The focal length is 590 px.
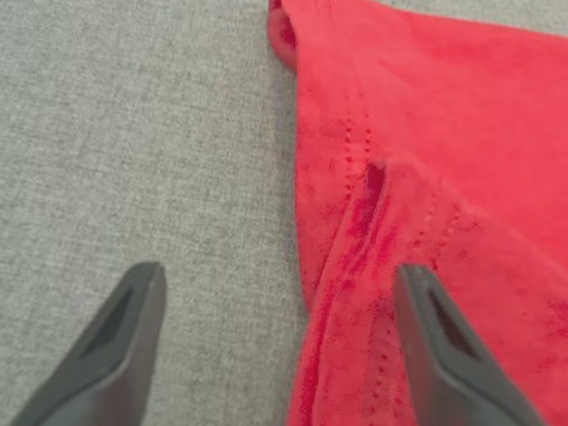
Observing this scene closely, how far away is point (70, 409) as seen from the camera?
73mm

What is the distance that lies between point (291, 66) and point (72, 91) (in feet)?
0.214

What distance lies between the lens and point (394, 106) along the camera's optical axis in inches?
6.61

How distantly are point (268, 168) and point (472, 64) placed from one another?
0.283 feet

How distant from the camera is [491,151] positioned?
17.3 centimetres

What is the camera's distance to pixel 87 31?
0.586 ft

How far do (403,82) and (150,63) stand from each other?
7.6 cm

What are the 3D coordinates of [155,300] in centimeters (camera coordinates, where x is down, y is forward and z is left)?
(1.5, 9.8, 2.2)

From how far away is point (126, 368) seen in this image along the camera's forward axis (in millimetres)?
82

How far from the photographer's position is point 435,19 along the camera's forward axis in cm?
20.4

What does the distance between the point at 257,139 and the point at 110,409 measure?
0.098 meters

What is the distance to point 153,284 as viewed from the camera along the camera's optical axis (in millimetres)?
98

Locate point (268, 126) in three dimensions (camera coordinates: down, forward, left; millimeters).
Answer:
(-24, 166, 4)

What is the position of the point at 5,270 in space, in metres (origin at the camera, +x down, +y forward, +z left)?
(0.013, 0.125, 0.062)

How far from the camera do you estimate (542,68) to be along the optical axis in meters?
0.203

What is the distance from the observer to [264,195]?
151 millimetres
